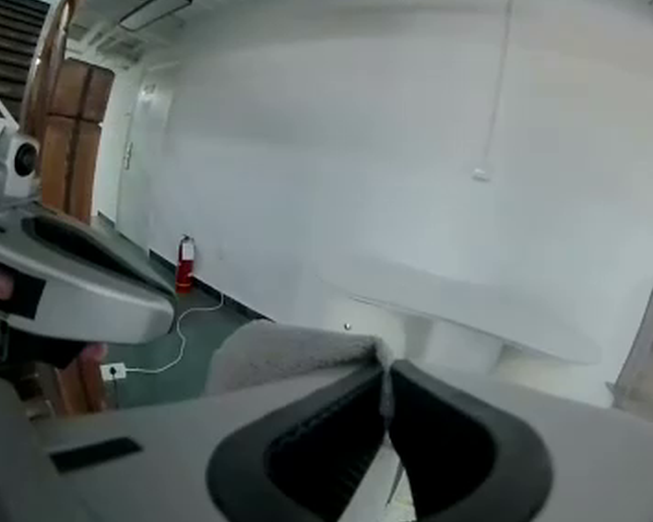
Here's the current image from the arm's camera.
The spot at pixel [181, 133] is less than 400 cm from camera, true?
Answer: yep
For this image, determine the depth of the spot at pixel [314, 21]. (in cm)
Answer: 168 cm
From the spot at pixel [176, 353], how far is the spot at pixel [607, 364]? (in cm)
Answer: 250 cm
